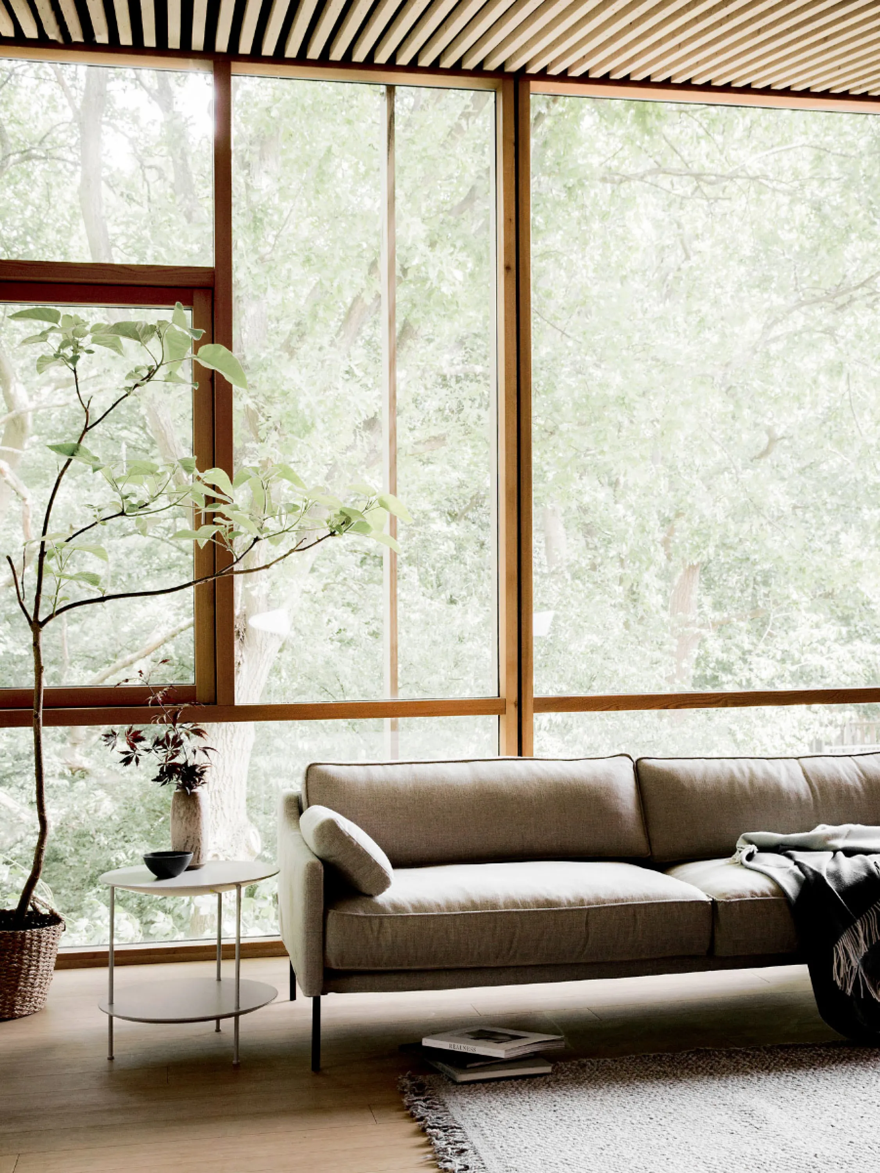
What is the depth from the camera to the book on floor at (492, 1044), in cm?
301.8
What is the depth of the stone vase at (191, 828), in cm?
332.8
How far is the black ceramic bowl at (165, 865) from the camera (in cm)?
317.2
